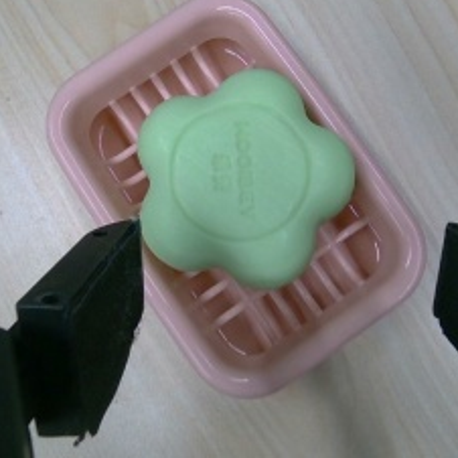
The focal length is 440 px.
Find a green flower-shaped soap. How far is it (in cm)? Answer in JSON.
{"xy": [248, 169], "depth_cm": 12.1}
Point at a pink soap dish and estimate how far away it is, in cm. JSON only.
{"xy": [254, 337], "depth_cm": 15.0}
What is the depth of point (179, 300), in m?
0.139
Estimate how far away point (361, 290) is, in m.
0.145
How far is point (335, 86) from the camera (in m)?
0.177
